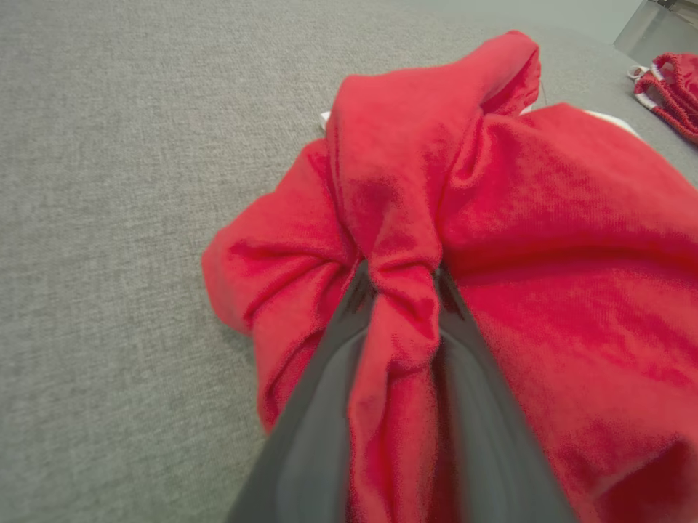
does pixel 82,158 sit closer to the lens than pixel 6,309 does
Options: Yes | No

No

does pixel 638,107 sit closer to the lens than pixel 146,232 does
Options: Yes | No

No

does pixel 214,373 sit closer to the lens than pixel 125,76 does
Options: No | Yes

Yes

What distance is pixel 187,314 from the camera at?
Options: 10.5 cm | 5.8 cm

10.5 cm

